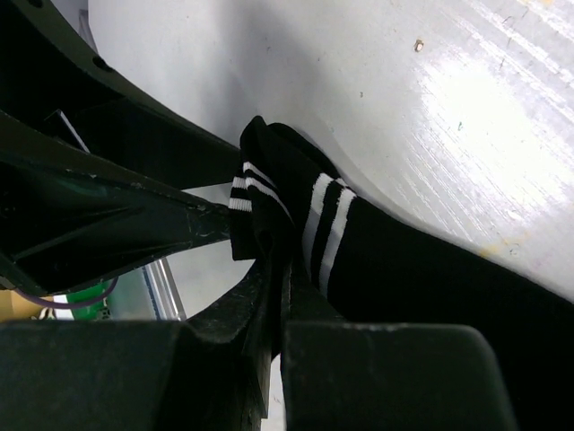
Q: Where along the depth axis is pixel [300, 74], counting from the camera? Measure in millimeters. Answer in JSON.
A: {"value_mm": 135}
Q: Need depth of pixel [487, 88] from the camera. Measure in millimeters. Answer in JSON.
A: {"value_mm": 82}
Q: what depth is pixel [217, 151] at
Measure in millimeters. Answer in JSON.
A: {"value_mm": 166}
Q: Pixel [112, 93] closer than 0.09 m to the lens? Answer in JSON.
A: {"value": false}
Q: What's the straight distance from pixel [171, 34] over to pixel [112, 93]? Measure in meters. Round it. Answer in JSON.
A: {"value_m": 0.12}
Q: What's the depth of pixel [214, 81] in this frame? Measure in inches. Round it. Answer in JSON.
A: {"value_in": 8}
